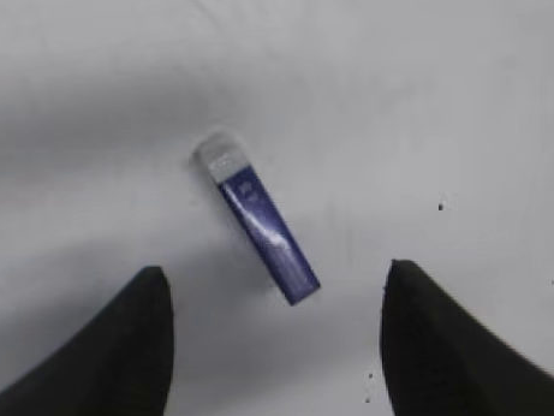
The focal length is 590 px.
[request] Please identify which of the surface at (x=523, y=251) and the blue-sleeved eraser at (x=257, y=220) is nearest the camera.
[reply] The blue-sleeved eraser at (x=257, y=220).
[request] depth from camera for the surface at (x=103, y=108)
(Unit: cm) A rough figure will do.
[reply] 16 centimeters.
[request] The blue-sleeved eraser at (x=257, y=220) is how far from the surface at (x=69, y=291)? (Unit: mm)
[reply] 57 millimeters.
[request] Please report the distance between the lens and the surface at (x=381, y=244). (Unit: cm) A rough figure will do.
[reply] 19 centimeters.
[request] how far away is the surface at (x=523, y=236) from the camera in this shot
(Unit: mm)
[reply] 206 millimeters.
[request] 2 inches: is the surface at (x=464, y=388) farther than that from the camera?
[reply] Yes.
